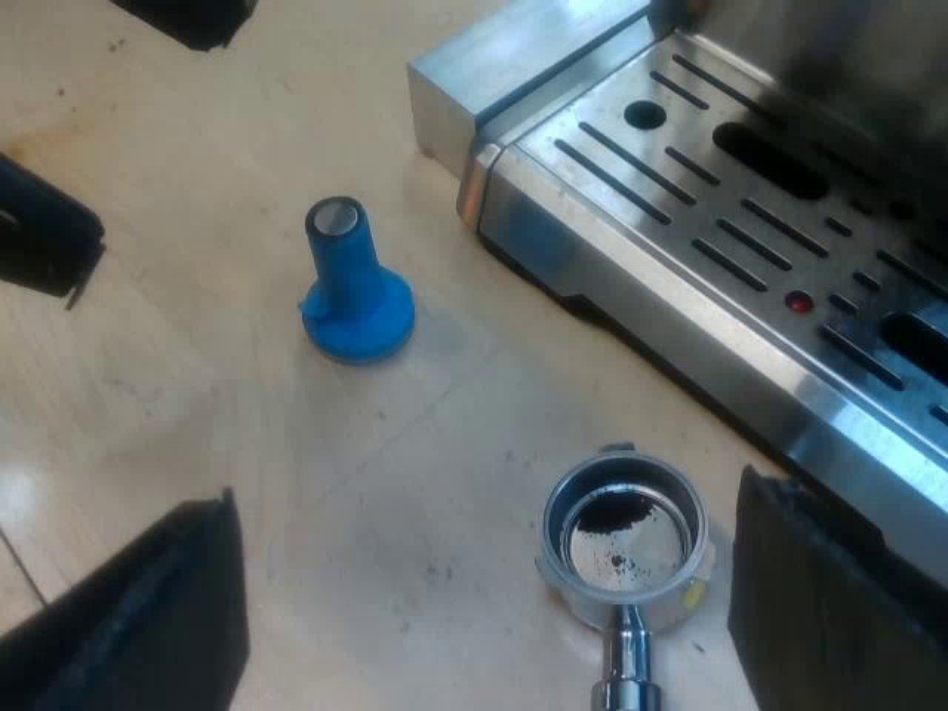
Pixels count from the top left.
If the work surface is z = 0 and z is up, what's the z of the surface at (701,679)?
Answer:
0.0 in
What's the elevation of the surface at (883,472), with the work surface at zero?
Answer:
1.9 in
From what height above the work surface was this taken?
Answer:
13.5 in
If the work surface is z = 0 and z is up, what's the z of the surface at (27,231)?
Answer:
8.1 in
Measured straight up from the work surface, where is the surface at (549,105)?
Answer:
2.1 in
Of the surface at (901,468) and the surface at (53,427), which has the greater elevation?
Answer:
The surface at (901,468)
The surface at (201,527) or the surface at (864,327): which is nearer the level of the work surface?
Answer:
The surface at (864,327)
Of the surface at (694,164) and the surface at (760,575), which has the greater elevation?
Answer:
The surface at (760,575)
